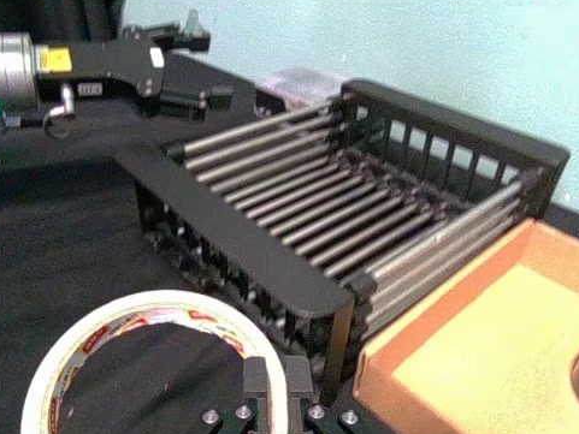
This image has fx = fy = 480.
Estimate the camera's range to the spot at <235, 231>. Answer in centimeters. 26.6 centimetres
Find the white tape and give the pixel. <161, 391>
